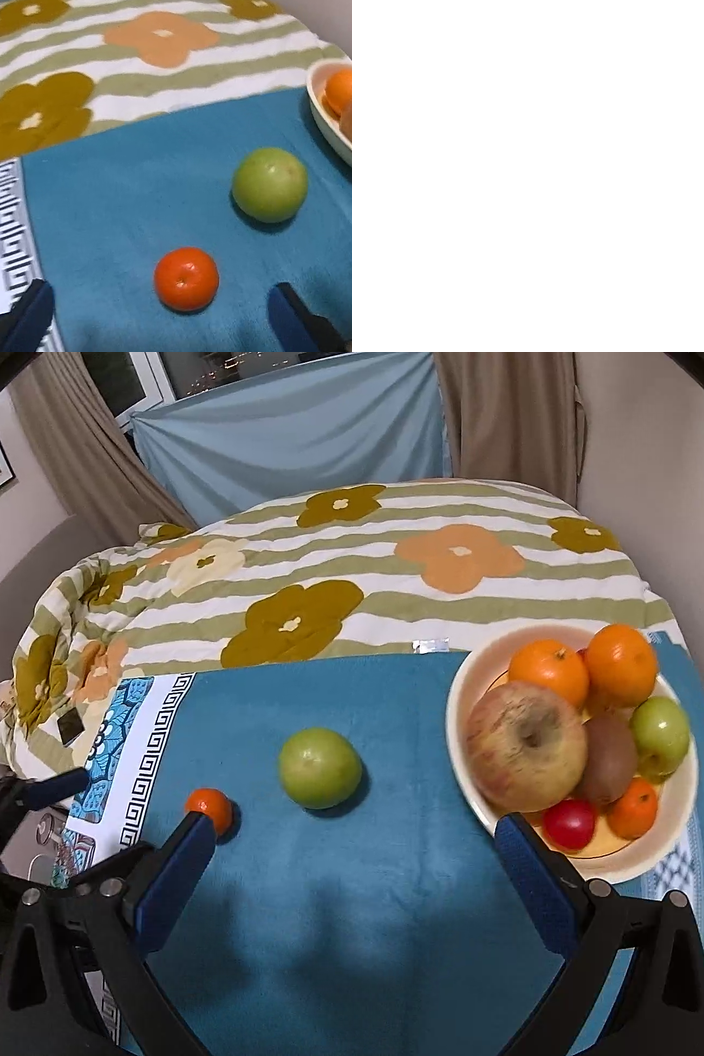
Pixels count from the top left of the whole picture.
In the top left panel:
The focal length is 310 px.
The breadth of the tangerine @ (186, 278) is about 1.4 inches.
The camera is separated from the tangerine @ (186, 278) by 6.3 inches.
